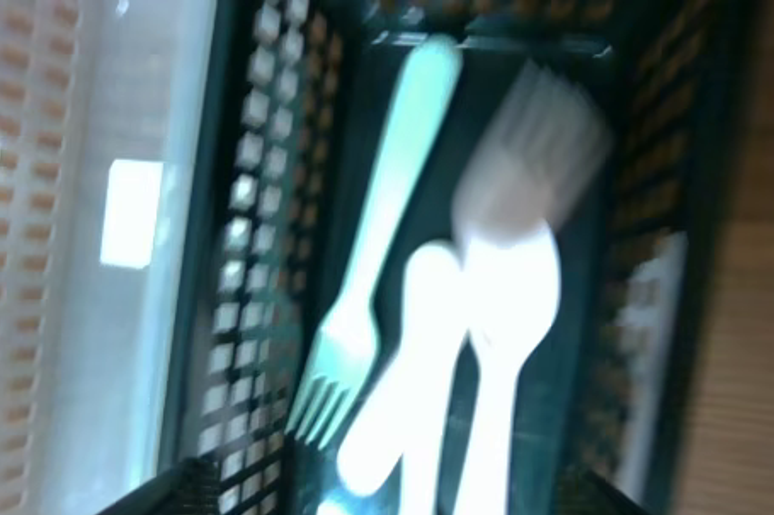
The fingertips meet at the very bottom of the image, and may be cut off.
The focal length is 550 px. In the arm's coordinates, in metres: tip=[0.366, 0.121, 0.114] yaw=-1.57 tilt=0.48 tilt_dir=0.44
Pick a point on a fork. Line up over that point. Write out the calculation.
Fork: at (347, 339)
Spot straight below the gripper: (449, 400)
Offset right in the picture ≈ -0.039 m
Offset up in the picture ≈ 0.021 m
Picture right, in the arm's axes = (cos(yaw), sin(yaw)) = (cos(-1.57), sin(-1.57)) = (0.001, -1.000)
Picture up, in the arm's axes = (-sin(yaw), cos(yaw)) = (1.000, 0.001)
Move = offset right × picture right + offset up × picture up = -0.039 × (0.001, -1.000) + 0.021 × (1.000, 0.001) = (0.021, 0.039) m
Target = tip + move = (0.366, 0.121) + (0.021, 0.039) = (0.387, 0.160) m
Distance to move = √(0.021² + 0.039²) = 0.044 m
Lined up already (within 0.02 m)? 0.044 ≥ 0.02, so no
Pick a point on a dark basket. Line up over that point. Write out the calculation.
Dark basket: at (654, 51)
Spot straight below the gripper: (449, 400)
Offset right in the picture ≈ 0.064 m
Offset up in the picture ≈ 0.114 m
Picture right, in the arm's axes = (cos(yaw), sin(yaw)) = (cos(-1.57), sin(-1.57)) = (0.001, -1.000)
Picture up, in the arm's axes = (-sin(yaw), cos(yaw)) = (1.000, 0.001)
Move = offset right × picture right + offset up × picture up = 0.064 × (0.001, -1.000) + 0.114 × (1.000, 0.001) = (0.114, -0.064) m
Target = tip + move = (0.366, 0.121) + (0.114, -0.064) = (0.480, 0.057) m
Distance to move = √(0.114² + (-0.064)²) = 0.131 m
Lined up already (within 0.02 m)? 0.131 ≥ 0.02, so no
